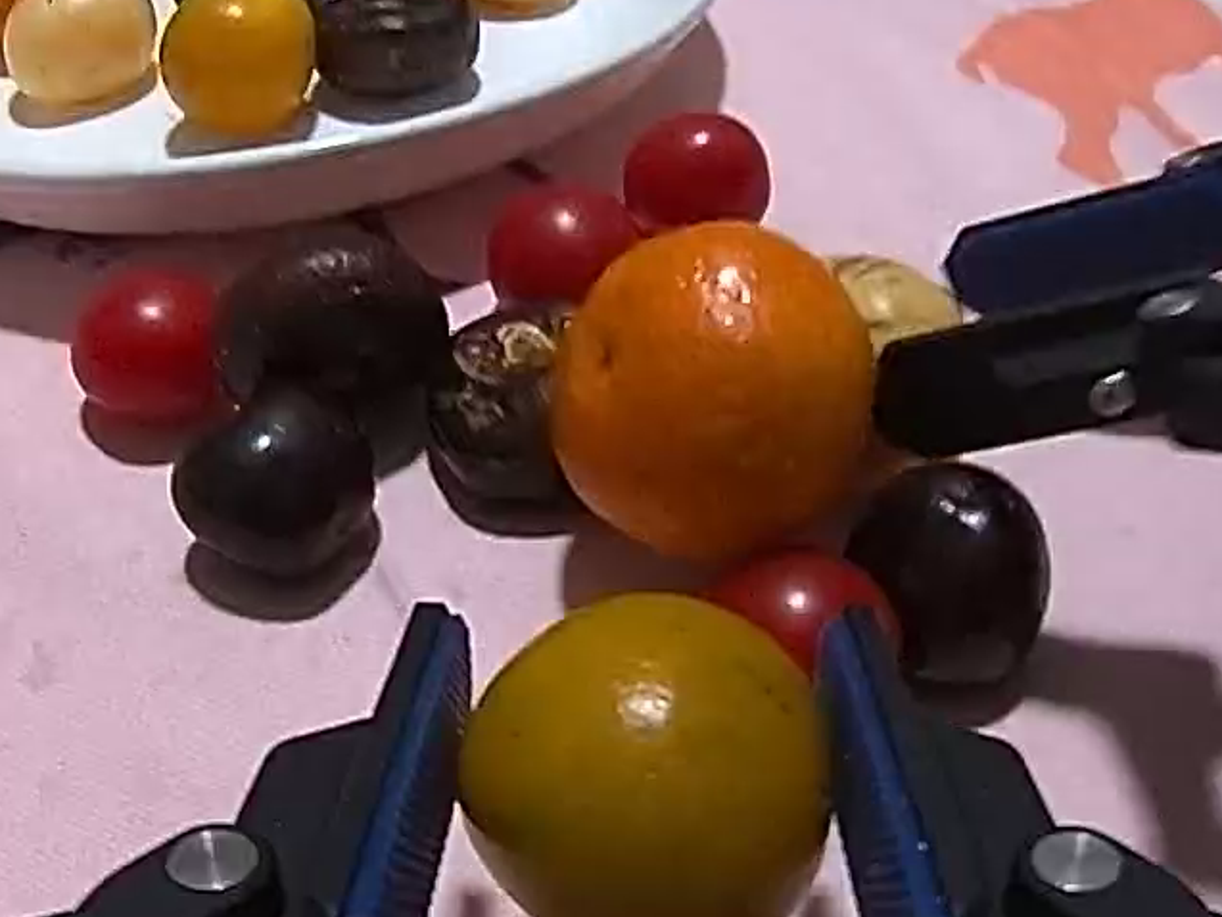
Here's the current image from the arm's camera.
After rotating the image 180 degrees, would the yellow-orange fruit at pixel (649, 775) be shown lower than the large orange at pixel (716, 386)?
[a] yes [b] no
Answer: b
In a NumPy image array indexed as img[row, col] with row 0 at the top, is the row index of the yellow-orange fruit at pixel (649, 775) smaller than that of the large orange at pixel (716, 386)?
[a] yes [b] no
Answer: b
